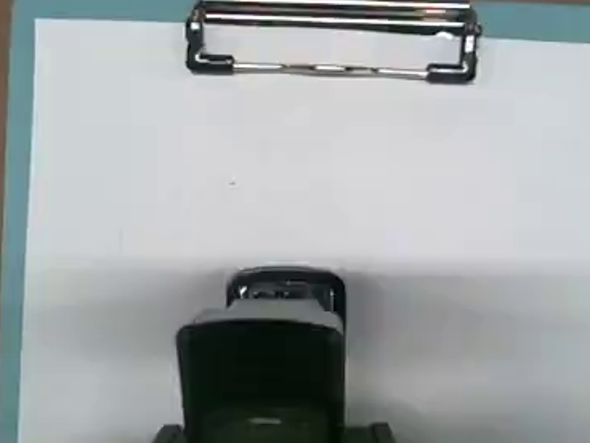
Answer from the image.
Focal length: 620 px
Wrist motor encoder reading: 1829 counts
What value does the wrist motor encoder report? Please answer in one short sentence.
The wrist motor encoder reports 1829 counts.
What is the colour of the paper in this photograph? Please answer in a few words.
The paper is white
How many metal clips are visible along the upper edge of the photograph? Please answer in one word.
One
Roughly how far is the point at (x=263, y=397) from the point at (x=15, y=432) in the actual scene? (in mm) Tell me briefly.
Somewhere around 139 mm.
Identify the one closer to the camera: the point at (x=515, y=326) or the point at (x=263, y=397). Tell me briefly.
The point at (x=263, y=397), by the look of it.
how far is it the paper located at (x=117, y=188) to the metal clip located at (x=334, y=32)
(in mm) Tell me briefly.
approx 90 mm
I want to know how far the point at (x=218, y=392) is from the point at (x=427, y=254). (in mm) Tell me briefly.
It comes to 108 mm.
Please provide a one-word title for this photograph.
Clipboard
